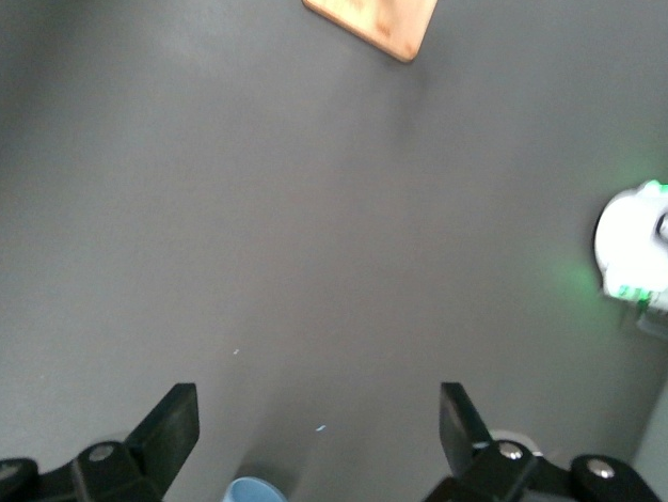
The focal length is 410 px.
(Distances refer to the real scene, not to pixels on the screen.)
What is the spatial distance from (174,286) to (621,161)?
2.266 ft

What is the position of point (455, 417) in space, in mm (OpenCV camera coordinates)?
(38, 51, 127)

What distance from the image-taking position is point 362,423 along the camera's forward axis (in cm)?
55.9

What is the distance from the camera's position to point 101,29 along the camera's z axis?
444 millimetres

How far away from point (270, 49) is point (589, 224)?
21.28 inches

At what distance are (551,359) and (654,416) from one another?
10.21 inches

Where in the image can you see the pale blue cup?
[256,493]

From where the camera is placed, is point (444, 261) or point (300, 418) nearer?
point (300, 418)

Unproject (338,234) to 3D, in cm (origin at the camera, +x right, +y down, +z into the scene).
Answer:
(0.6, -2.1, 53.1)

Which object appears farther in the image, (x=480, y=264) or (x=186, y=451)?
(x=480, y=264)

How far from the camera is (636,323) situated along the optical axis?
0.682 m

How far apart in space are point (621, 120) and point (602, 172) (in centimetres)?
9.0

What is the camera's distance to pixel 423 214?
22.10 inches

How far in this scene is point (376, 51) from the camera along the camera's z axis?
0.528m

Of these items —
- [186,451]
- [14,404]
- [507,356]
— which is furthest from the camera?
[507,356]

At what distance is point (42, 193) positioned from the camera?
44.0 cm

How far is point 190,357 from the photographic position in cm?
49.3

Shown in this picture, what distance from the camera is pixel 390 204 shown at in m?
0.547
